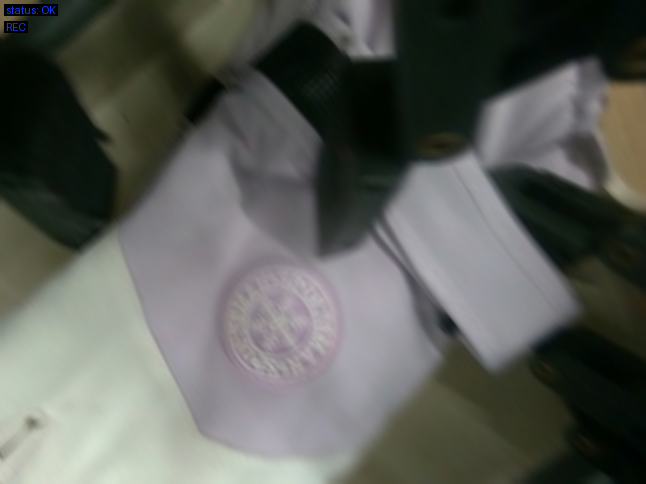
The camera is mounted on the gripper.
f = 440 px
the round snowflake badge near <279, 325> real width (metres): 0.024
